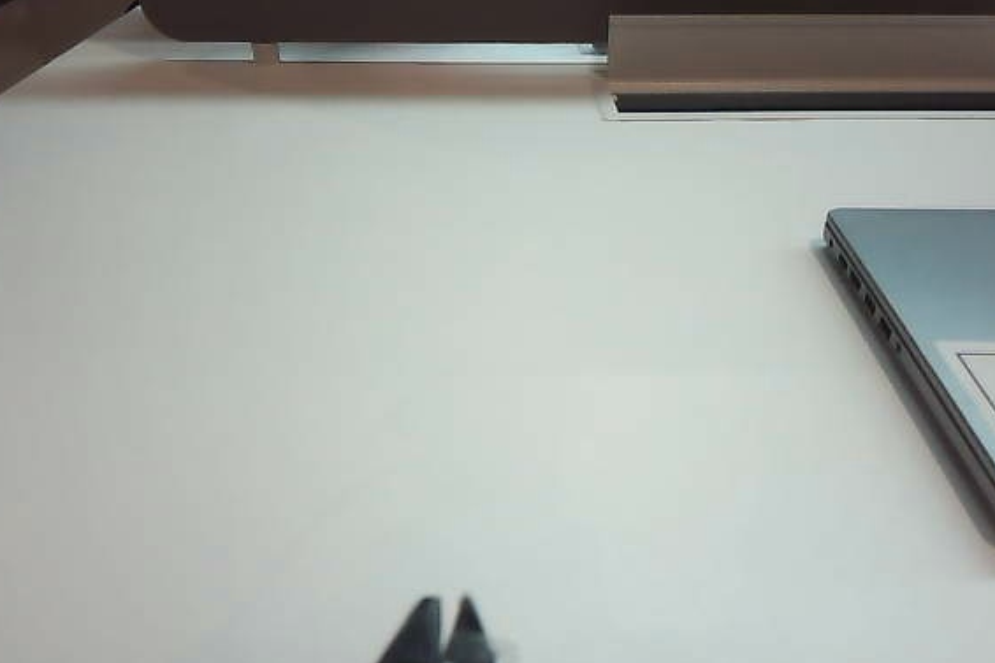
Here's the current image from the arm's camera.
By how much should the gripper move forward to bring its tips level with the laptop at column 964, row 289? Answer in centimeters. Around 27.8 cm
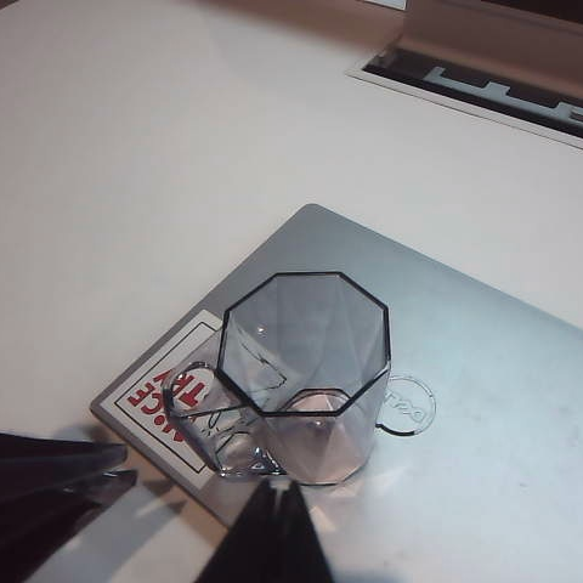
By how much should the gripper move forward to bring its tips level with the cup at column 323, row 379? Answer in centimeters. Around 20.6 cm
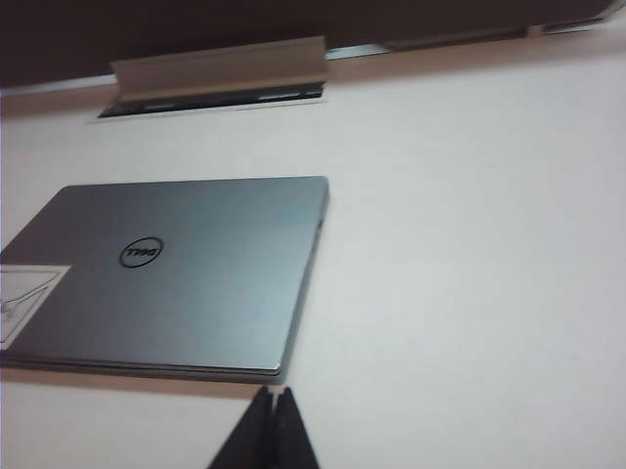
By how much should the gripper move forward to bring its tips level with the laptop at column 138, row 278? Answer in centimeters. Around 24.7 cm
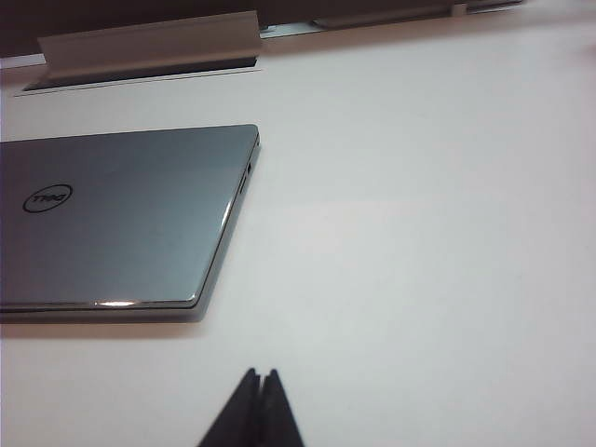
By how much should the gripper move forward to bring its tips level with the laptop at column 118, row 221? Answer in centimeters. Around 20.9 cm
